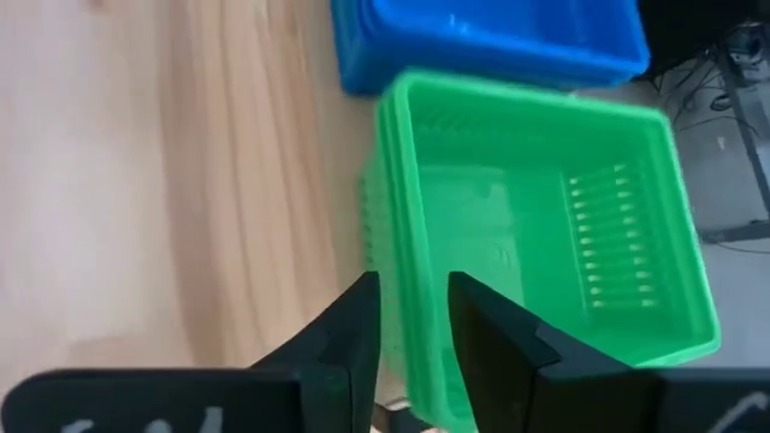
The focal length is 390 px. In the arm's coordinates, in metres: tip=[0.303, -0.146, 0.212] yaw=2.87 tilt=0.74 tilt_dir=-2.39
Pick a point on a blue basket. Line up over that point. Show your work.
Blue basket: pixel (546, 59)
Going straight down, the gripper lands at: (402, 288)
Offset right in the image ≈ 0.069 m
Offset up in the image ≈ 0.100 m
Image right, in the arm's axes = (cos(yaw), sin(yaw)) = (cos(2.87), sin(2.87)) = (-0.963, 0.268)
Image up, in the arm's axes = (-sin(yaw), cos(yaw)) = (-0.268, -0.963)
Move = offset right · image right + offset up · image up = 0.069 · (-0.963, 0.268) + 0.100 · (-0.268, -0.963) = (-0.093, -0.078) m
Goal = tip + move = (0.303, -0.146) + (-0.093, -0.078) = (0.210, -0.224) m
Distance to move = √((-0.093)² + (-0.078)²) = 0.121 m
Lined up before moving (within 0.02 m)? 0.121 ≥ 0.02, so no
